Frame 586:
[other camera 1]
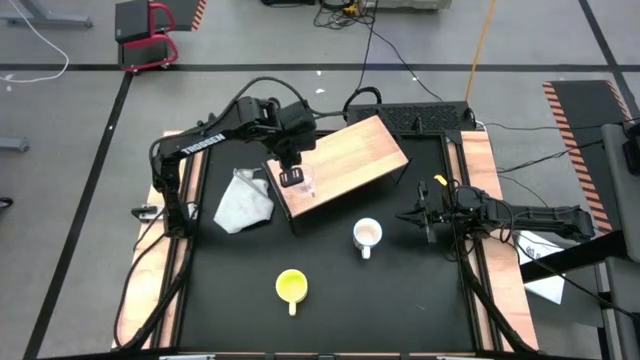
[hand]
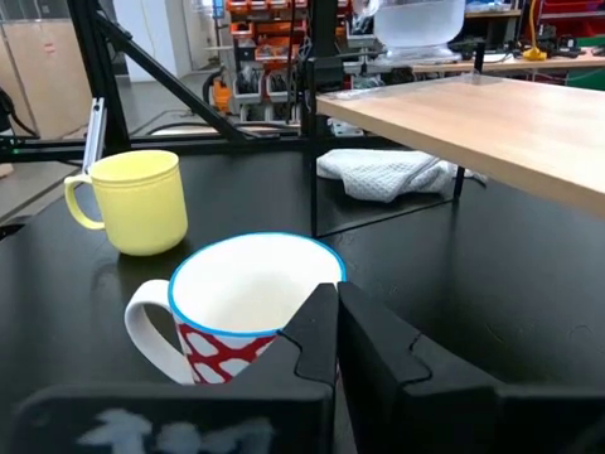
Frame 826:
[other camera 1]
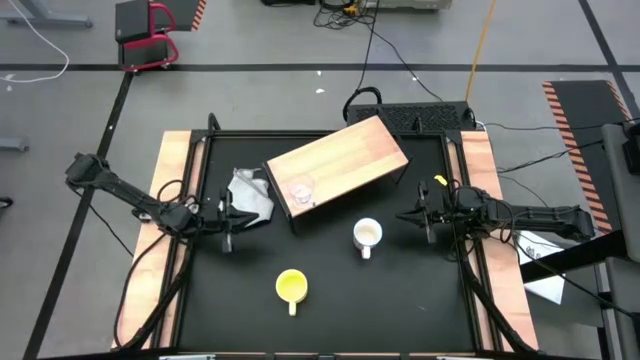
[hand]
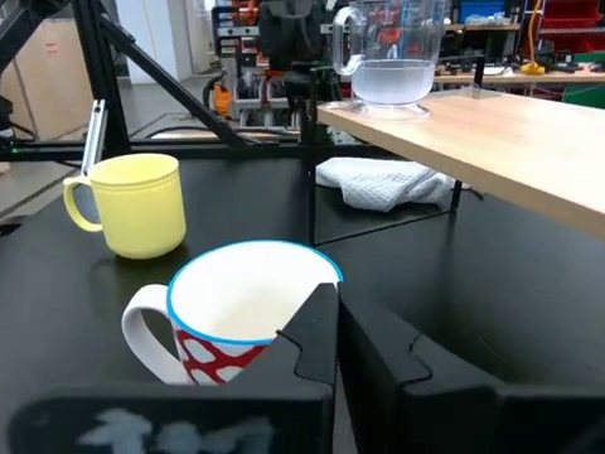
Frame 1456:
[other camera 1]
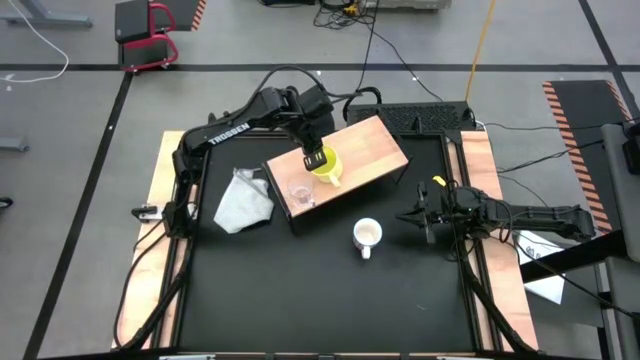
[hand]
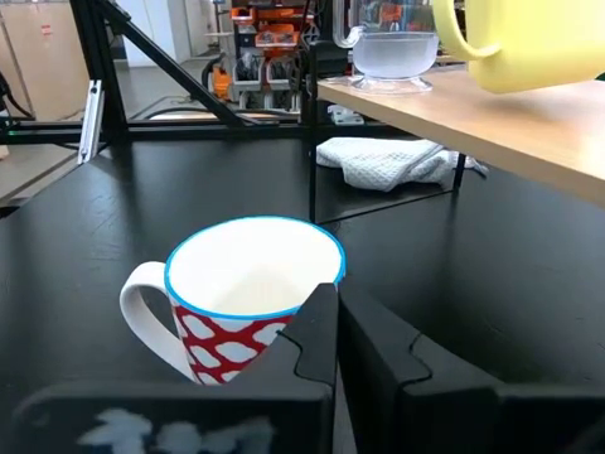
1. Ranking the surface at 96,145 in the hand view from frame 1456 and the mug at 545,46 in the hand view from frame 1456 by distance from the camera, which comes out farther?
surface at 96,145 in the hand view from frame 1456
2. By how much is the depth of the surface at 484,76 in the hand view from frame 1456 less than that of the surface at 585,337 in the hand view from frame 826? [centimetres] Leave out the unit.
6.7
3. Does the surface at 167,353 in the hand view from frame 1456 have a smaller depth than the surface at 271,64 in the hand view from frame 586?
yes
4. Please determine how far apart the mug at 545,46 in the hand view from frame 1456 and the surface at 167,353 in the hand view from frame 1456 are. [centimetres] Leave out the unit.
27.3
